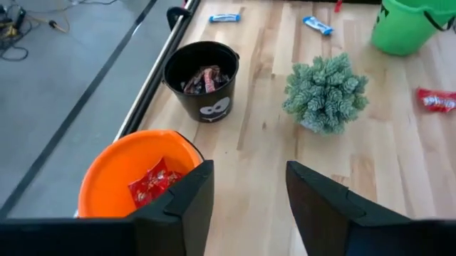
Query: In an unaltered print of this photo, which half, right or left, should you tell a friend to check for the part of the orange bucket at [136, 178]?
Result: left
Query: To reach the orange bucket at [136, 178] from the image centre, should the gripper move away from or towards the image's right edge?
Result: away from
